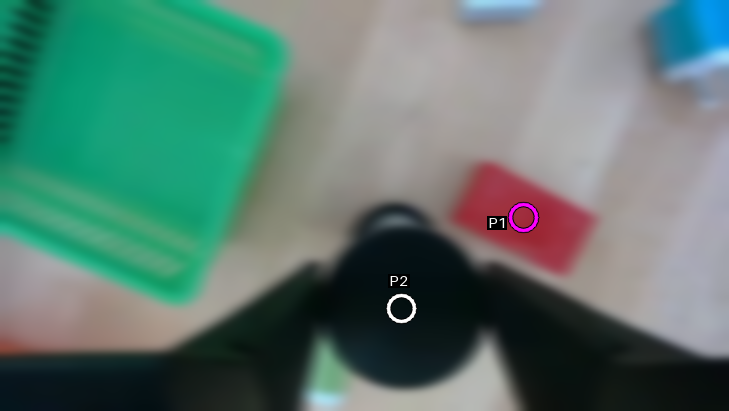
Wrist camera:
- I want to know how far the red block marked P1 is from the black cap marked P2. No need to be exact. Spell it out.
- one hundred nine millimetres
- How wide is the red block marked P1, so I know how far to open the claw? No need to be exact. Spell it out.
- thirty-three millimetres
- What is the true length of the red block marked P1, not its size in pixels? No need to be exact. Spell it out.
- sixty-two millimetres
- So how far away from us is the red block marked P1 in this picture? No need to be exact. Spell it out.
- one hundred seventy-eight millimetres
